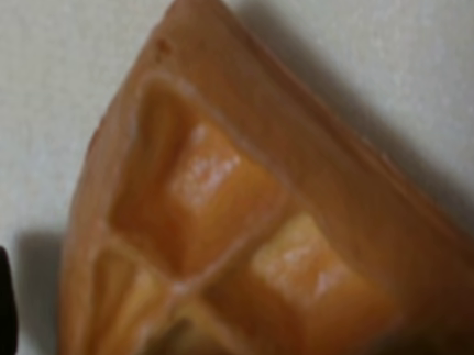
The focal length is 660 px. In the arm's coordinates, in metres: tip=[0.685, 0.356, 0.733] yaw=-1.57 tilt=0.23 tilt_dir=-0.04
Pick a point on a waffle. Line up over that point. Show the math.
Waffle: pixel (247, 248)
Where the gripper would land: (286, 289)
Offset right in the picture ~ -0.006 m
Offset up in the picture ~ 0.019 m
Picture right, in the arm's axes = (cos(yaw), sin(yaw)) = (cos(-1.57), sin(-1.57)) = (0.001, -1.000)
Picture up, in the arm's axes = (-sin(yaw), cos(yaw)) = (1.000, 0.001)
Move = offset right * picture right + offset up * picture up = -0.006 * (0.001, -1.000) + 0.019 * (1.000, 0.001) = (0.019, 0.006) m
Goal = tip + move = (0.685, 0.356) + (0.019, 0.006) = (0.704, 0.362) m
Length of the move = sqrt(0.019**2 + 0.006**2) = 0.01992 m
Lined up before moving (within 0.02 m)? 0.01992 < 0.02, so yes
